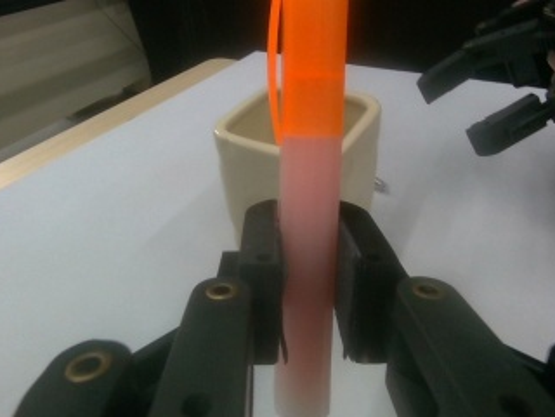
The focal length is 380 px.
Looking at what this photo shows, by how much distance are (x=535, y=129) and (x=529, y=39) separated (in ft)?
0.276

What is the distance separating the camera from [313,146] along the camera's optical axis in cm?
8.4

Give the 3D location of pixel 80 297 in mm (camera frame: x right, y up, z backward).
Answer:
(-138, -63, -258)

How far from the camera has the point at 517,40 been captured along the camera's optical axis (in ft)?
0.872

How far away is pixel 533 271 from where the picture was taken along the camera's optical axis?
0.256 metres

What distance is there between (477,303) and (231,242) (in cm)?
17.4

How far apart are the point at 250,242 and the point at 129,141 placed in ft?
1.286

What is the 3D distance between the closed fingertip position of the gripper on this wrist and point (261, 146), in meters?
0.087

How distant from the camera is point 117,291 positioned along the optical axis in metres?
0.262

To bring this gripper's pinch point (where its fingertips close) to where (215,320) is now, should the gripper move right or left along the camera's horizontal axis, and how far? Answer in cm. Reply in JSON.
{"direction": "left", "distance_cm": 1.7}

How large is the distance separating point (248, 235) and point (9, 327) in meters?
0.242

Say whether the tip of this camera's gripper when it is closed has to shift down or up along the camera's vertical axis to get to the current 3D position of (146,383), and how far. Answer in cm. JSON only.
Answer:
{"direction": "down", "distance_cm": 2.3}

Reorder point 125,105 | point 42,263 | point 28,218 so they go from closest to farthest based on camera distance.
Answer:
point 42,263
point 28,218
point 125,105

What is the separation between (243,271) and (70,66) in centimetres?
173.5

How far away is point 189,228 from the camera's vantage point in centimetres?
30.9

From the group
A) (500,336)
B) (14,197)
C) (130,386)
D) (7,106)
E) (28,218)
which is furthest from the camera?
(7,106)

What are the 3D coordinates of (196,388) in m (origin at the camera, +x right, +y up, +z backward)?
(-0.010, -0.023, -0.048)

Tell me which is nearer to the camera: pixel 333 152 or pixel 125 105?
pixel 333 152

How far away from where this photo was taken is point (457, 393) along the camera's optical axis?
0.159ft

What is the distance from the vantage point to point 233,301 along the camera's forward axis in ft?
0.220

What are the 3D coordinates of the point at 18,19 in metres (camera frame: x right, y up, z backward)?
(-0.909, 0.660, -1.275)

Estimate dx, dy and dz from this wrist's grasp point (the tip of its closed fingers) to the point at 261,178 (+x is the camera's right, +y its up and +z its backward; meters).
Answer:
(-0.016, 0.023, -0.087)

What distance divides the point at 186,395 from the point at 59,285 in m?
0.267

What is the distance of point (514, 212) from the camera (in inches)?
11.90

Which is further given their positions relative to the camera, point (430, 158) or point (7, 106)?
point (7, 106)

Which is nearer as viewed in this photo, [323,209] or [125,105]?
[323,209]

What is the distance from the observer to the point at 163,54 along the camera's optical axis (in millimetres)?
1523
